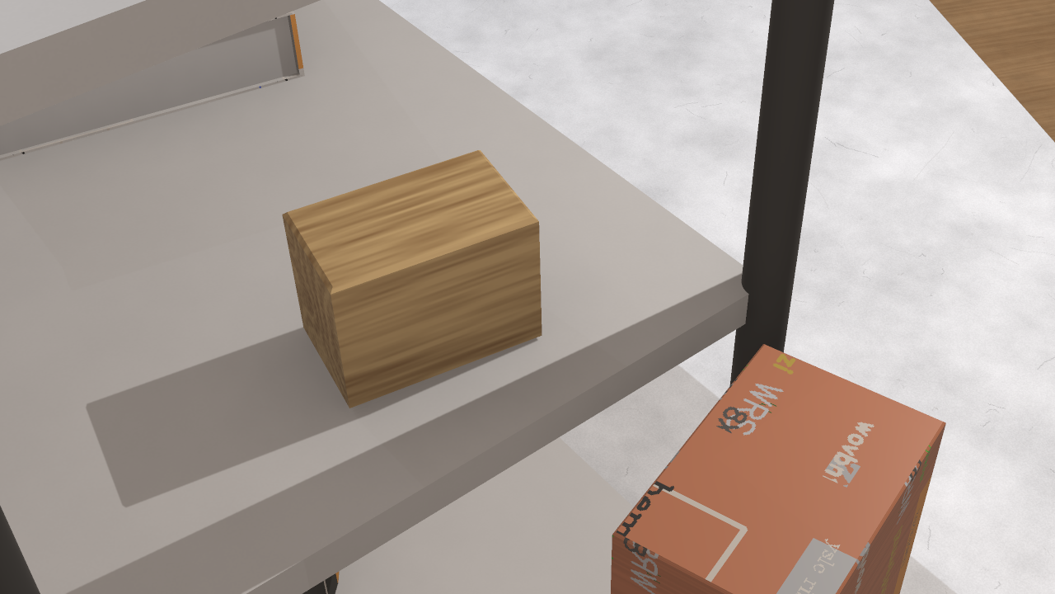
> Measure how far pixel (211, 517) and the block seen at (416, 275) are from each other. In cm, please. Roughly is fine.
The distance is about 9 cm.
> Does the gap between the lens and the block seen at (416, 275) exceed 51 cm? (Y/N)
N.
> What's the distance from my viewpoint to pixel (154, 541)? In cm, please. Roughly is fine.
It's about 39 cm away.
